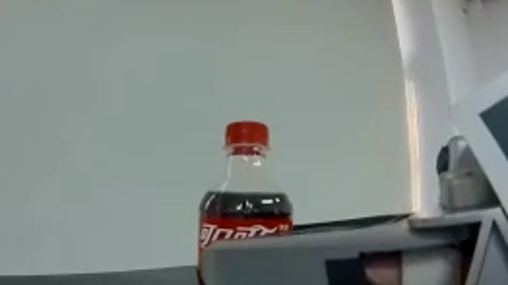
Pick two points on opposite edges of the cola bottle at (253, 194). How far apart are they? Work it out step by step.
True span: about 5.0 cm
Edge pixels: (206, 194), (285, 194)
Apparent span = 285 - 206 = 79 px
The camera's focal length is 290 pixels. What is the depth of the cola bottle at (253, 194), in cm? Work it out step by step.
Distance from the camera = focal length * true span / apparent span = 290 * 5.0 / 79 = 18.4 cm
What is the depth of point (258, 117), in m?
0.822
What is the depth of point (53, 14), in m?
0.559
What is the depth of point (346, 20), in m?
1.105
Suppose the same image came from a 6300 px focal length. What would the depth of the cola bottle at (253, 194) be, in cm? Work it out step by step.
Distance from the camera = focal length * true span / apparent span = 6300 * 5.0 / 79 = 398.7 cm
